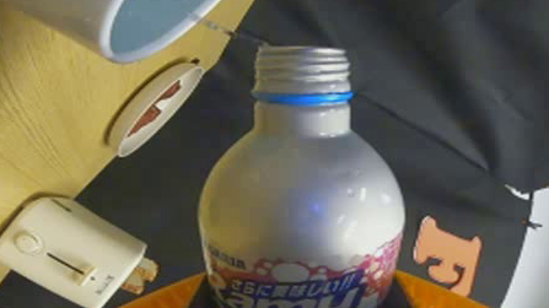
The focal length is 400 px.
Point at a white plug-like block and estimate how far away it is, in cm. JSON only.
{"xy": [63, 246], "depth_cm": 38.4}
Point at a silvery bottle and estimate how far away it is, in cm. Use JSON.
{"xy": [303, 203], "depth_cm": 10.0}
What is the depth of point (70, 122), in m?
0.36
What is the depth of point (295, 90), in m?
0.10
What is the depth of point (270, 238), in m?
0.10
